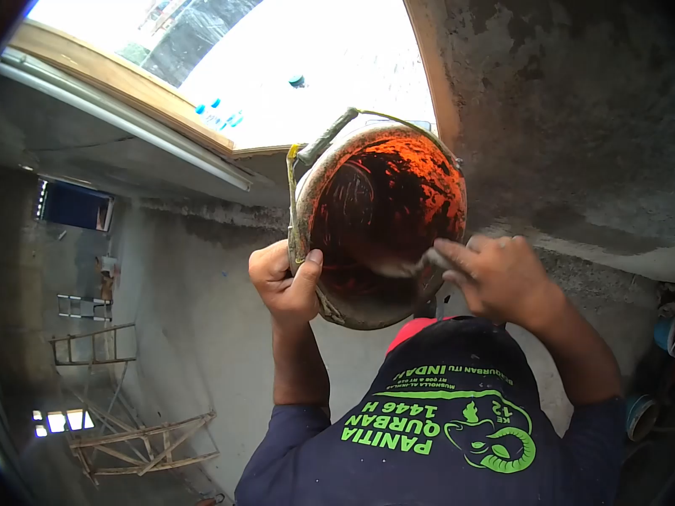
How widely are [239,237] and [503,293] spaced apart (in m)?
2.104

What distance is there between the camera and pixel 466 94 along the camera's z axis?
0.990 feet

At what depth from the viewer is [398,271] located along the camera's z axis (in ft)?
1.196

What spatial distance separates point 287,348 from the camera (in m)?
0.339

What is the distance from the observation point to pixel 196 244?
2.236 m

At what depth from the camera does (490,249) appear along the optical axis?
0.244 meters

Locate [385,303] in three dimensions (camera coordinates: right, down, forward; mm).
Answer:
(78, 84, 421)

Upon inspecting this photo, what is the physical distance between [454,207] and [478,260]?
0.162m

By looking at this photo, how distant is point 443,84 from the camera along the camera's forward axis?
305 mm

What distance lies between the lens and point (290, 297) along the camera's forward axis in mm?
264

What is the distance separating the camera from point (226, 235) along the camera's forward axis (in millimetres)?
2156

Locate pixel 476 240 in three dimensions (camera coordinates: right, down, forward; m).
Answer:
(0.167, -0.016, 0.282)

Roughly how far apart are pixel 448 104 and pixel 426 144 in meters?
0.128

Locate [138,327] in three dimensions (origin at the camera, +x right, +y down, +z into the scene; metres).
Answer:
(-2.511, 0.917, 2.460)

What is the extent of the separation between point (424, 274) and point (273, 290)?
0.890ft

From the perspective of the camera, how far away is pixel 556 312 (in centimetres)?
20.8
